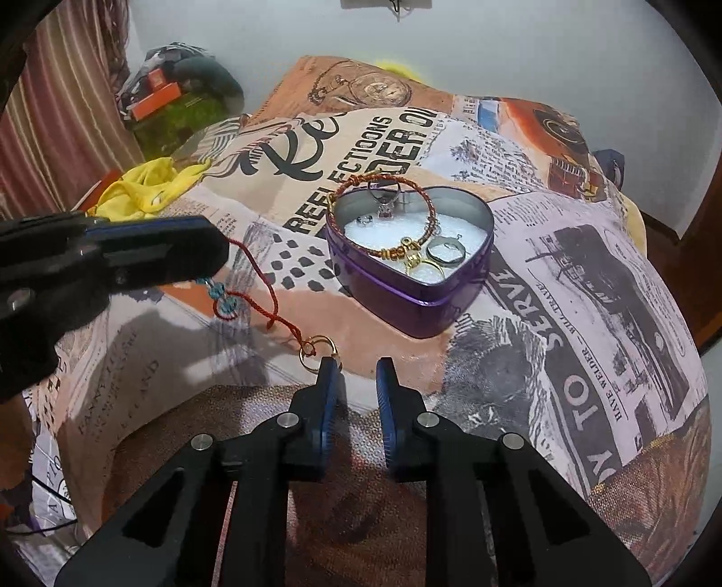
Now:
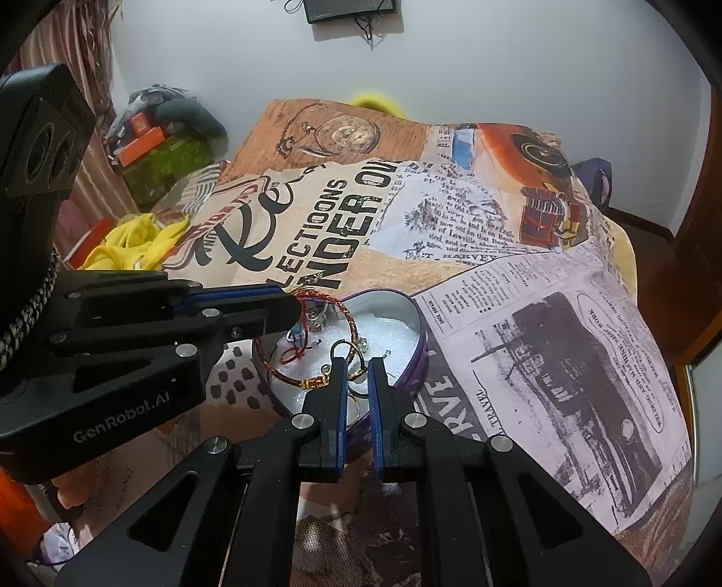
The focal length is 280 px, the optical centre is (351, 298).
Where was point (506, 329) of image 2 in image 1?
[550, 242]
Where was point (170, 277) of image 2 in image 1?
[214, 182]
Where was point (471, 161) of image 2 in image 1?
[496, 127]
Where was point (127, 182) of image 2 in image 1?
[138, 138]
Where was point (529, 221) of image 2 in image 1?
[555, 175]
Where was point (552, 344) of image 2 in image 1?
[589, 260]
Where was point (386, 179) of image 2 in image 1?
[428, 121]
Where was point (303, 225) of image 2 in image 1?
[351, 148]
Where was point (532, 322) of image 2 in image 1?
[570, 241]
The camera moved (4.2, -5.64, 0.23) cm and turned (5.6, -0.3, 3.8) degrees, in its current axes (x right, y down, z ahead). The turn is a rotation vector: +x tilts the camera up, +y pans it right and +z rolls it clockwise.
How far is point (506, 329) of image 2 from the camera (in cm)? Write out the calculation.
In image 1: (550, 242)
Lens distortion: too large to triangulate
Estimated depth: about 16.7 cm
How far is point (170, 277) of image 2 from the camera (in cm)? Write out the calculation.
In image 1: (214, 182)
Lens distortion: too large to triangulate
Estimated depth: about 22.7 cm
